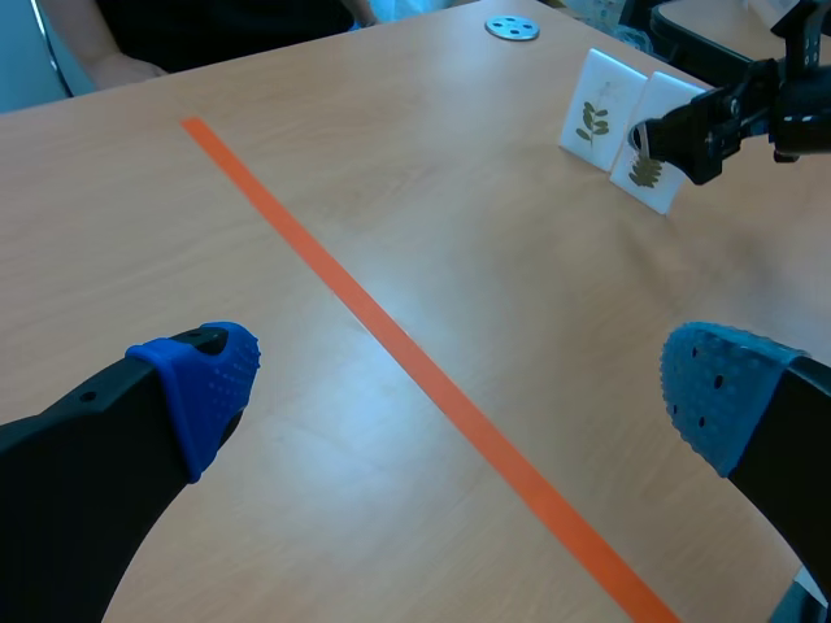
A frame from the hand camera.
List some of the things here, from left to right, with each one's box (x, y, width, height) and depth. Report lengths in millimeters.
1. orange tape strip: [182, 118, 497, 505]; 271 mm
2. round metal disc: [486, 16, 54, 26]; 696 mm
3. white tile: [560, 49, 87, 122]; 501 mm
4. white tile: [610, 71, 92, 143]; 463 mm

